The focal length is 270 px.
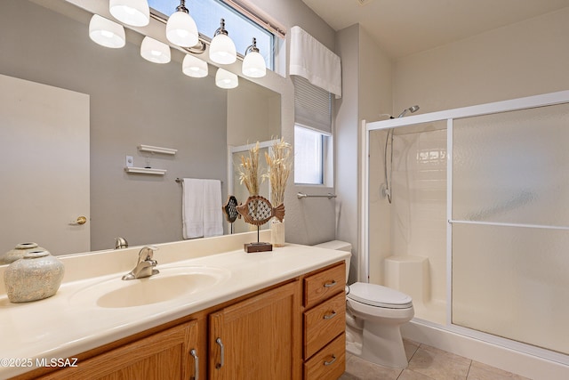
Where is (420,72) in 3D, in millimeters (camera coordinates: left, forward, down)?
(-1483, 2945, -1275)

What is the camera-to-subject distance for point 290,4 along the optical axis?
2.11 m

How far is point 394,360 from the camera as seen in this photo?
1817mm

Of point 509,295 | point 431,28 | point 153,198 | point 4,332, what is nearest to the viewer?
point 4,332

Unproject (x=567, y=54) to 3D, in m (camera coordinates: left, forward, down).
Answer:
(-2.32, 2.22, -1.11)

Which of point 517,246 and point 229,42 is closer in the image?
point 229,42

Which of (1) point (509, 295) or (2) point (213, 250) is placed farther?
(1) point (509, 295)

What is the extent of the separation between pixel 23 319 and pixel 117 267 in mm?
438

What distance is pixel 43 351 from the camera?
0.57 meters

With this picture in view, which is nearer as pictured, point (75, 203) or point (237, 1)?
point (75, 203)

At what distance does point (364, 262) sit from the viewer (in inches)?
97.4

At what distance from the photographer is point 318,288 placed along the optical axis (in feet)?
4.46

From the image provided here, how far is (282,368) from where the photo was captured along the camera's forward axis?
116 cm

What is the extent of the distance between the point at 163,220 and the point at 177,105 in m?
0.60

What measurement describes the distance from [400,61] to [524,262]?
232cm

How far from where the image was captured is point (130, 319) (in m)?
0.71

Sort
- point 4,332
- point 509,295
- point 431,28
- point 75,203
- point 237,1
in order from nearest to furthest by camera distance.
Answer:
point 4,332 → point 75,203 → point 237,1 → point 509,295 → point 431,28

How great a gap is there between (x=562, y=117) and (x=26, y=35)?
2.83 metres

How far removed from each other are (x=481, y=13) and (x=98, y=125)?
9.84ft

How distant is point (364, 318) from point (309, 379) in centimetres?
67

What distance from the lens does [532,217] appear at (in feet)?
6.01

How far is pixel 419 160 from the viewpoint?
2889 millimetres

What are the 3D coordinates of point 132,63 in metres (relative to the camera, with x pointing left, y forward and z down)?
(0.70, 1.25, -0.58)
